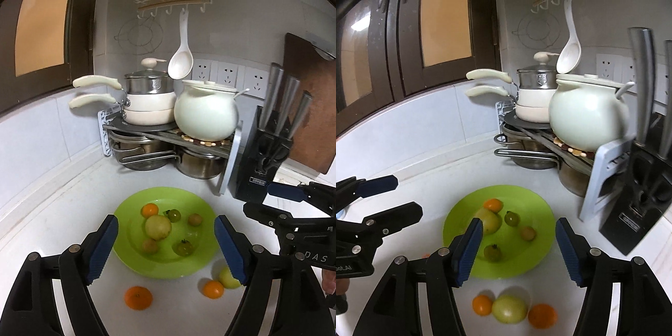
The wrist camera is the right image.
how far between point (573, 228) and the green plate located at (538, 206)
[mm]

87

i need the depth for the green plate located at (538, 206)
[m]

0.316

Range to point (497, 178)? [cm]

43.8

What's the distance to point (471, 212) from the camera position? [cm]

33.6

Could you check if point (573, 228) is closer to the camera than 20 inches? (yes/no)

Yes.

